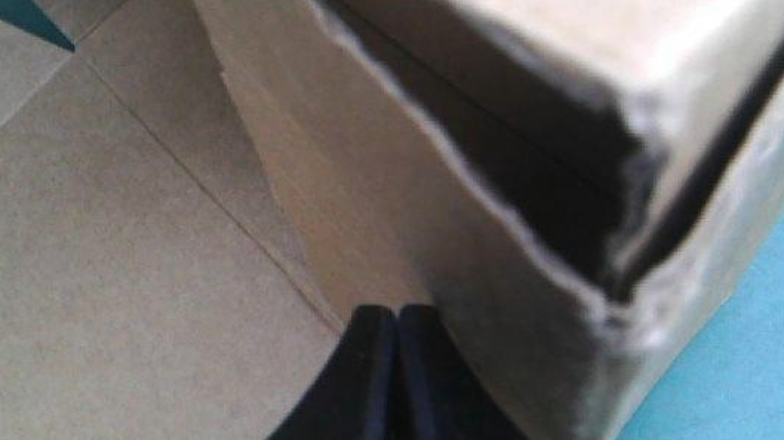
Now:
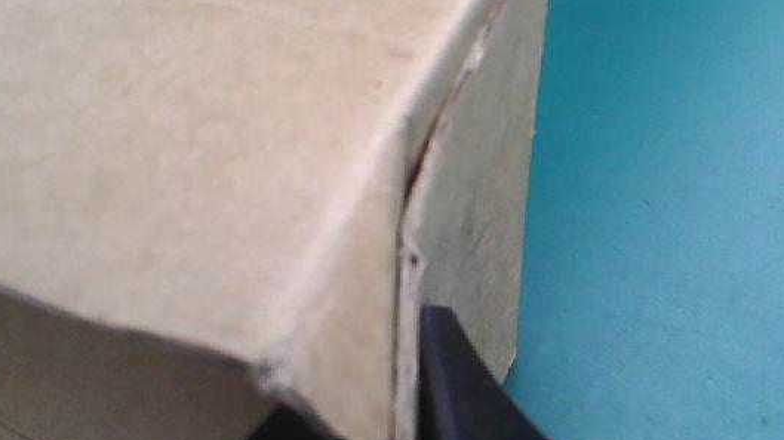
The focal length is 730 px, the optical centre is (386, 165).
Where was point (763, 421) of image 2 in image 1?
out of view
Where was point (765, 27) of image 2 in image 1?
out of view
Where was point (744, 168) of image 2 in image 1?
out of view
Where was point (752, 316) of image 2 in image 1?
out of view
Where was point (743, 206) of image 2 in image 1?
out of view
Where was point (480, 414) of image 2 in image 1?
on the gripper
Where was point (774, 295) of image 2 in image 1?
out of view
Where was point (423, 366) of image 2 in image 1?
on the gripper
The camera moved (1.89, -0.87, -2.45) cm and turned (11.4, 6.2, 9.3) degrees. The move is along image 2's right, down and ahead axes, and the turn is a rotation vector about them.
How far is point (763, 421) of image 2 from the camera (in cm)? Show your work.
Match in image 1: out of view, so can't triangulate
Estimated depth ≈ 24.3 cm
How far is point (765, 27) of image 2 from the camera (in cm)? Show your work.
Match in image 1: out of view, so can't triangulate
Estimated depth ≈ 32.3 cm
